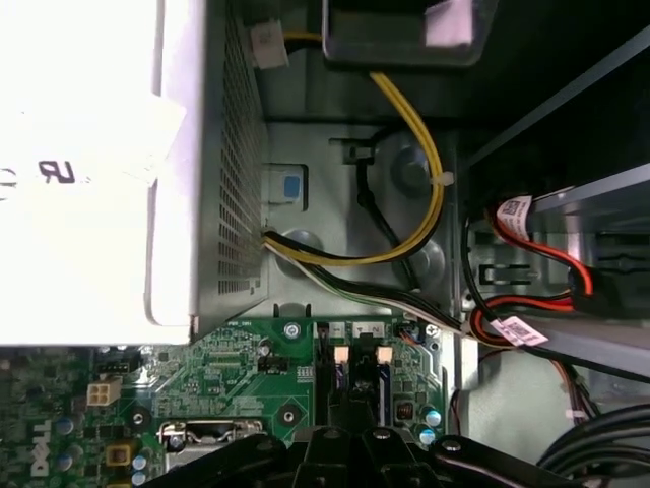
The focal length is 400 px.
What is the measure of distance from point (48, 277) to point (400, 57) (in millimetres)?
73

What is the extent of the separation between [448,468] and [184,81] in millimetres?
103

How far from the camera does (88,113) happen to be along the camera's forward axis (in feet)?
0.23

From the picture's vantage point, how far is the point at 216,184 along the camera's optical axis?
0.275 feet

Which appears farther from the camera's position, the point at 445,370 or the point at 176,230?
the point at 445,370

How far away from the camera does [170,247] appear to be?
0.07 meters

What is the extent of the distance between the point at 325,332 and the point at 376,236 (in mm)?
61

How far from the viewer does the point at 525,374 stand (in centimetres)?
23.1

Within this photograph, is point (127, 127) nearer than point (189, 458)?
Yes

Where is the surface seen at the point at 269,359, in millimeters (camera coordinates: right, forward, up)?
(-28, 206, -56)

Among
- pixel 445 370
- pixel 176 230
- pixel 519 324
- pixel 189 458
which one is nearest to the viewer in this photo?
pixel 176 230

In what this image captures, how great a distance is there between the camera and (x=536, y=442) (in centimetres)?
22.9

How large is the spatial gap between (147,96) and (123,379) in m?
0.18

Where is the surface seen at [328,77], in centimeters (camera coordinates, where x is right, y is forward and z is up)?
(0.2, 17.2, 7.4)

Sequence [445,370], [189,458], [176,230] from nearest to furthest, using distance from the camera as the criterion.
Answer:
[176,230] → [189,458] → [445,370]

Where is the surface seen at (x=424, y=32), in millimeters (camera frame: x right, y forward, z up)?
(20, 78, 42)

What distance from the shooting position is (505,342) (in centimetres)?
19.2

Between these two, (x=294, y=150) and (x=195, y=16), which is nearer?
(x=195, y=16)

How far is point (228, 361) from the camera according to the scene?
0.674 ft

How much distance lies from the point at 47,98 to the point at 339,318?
0.17 metres

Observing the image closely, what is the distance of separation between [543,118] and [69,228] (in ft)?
0.53

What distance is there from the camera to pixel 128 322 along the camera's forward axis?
0.07 metres

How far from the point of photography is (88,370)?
20.0cm
